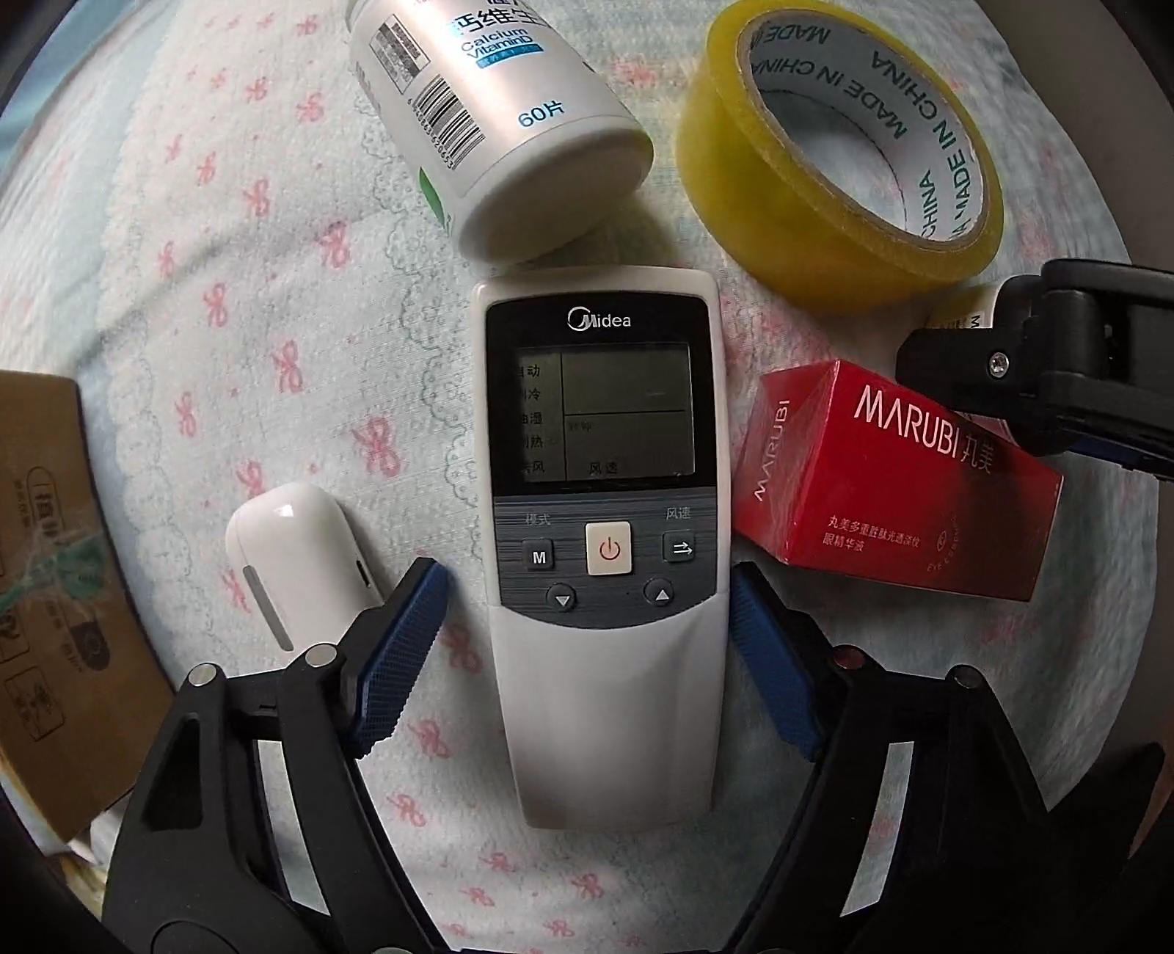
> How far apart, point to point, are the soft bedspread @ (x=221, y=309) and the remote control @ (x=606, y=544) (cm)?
I get 13.9 cm.
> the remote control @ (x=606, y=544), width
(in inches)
I'd put it at 2.2 in.
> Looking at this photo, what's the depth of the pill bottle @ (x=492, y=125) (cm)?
Depth: 6.6 cm.
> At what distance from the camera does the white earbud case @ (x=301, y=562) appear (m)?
Roughly 0.095 m.
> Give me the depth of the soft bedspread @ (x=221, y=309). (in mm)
The depth is 104 mm.
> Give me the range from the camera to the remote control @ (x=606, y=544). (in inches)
Close to 3.9 in.
